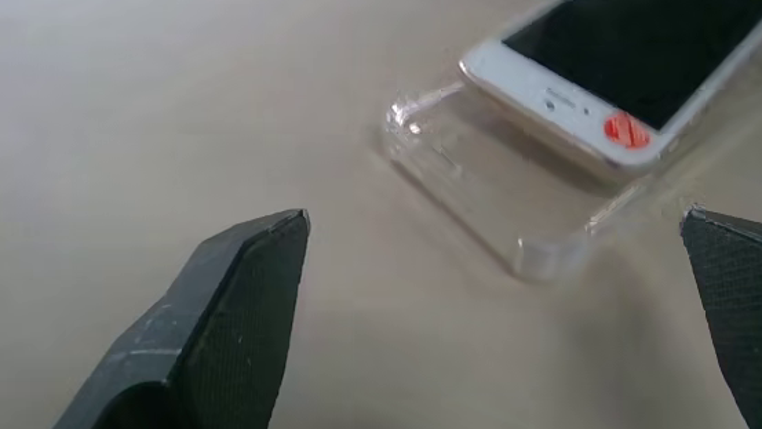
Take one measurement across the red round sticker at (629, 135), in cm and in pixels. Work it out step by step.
Real size ≈ 1.1 cm
Endpoints: (611, 117), (640, 147)
Size in pixels = √((640 - 611)² + (147 - 117)²) = 42 px
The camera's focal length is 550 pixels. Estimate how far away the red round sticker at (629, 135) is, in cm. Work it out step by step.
Distance = focal length · real size / size in pixels = 550 · 1.1 / 42 = 14.4 cm
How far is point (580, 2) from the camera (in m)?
0.170
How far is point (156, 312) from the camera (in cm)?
6.5
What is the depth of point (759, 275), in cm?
7.7
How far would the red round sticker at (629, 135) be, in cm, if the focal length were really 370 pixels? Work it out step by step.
Distance = focal length · real size / size in pixels = 370 · 1.1 / 42 = 9.7 cm
